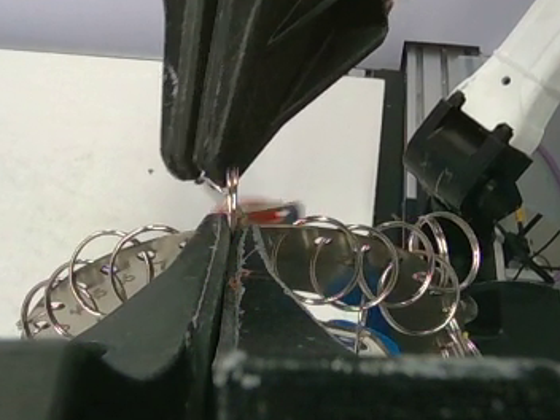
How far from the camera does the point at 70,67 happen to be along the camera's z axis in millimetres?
779

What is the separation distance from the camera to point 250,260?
0.12m

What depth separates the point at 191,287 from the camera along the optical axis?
3.99 inches

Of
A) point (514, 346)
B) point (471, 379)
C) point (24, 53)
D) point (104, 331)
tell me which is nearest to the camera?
point (471, 379)

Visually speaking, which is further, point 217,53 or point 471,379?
point 217,53

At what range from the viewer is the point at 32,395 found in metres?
0.03

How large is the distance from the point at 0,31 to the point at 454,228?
0.69m

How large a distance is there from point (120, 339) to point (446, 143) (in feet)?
1.43

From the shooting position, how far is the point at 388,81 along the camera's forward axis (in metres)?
0.75

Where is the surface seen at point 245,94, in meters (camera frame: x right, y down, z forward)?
(-0.009, -0.031, 0.166)

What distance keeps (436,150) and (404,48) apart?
1.112ft

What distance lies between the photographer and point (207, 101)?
0.16m

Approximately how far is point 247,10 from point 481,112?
0.35 m

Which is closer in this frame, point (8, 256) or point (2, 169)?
point (8, 256)

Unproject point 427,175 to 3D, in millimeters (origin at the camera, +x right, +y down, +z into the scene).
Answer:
(116, -28, 501)

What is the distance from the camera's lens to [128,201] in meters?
0.63

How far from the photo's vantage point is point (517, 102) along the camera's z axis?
18.02 inches

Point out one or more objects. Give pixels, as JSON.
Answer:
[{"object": "blue key", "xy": [384, 330]}, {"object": "red key", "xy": [274, 207]}]
